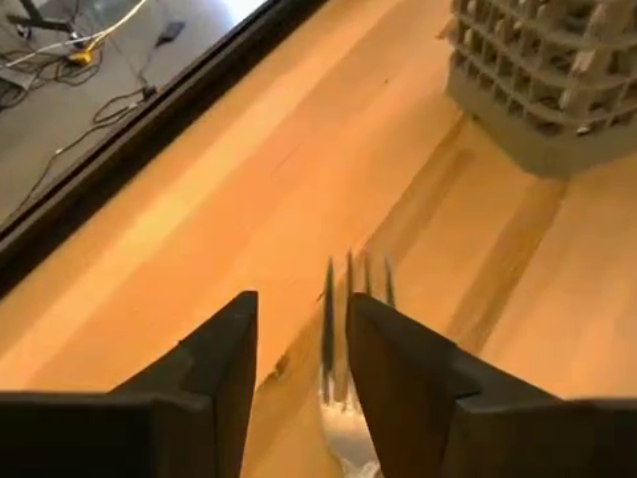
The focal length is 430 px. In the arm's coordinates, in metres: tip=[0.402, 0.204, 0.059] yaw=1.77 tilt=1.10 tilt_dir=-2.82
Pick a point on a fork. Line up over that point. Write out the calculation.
Fork: pixel (343, 418)
Where the gripper would land: (327, 410)
Offset right in the picture ≈ 0.005 m
Offset up in the picture ≈ -0.003 m
Picture right, in the arm's axes = (cos(yaw), sin(yaw)) = (cos(1.77), sin(1.77)) = (-0.198, 0.980)
Picture up, in the arm's axes = (-sin(yaw), cos(yaw)) = (-0.980, -0.198)
Move = offset right * picture right + offset up * picture up = 0.005 * (-0.198, 0.980) + (-0.003) * (-0.980, -0.198) = (0.002, 0.005) m
Target = tip + move = (0.402, 0.204) + (0.002, 0.005) = (0.404, 0.209) m
Length of the move = sqrt(0.002^2 + 0.005^2) = 0.005 m
Lined up before moving (within 0.02 m)? 0.005 < 0.02, so yes
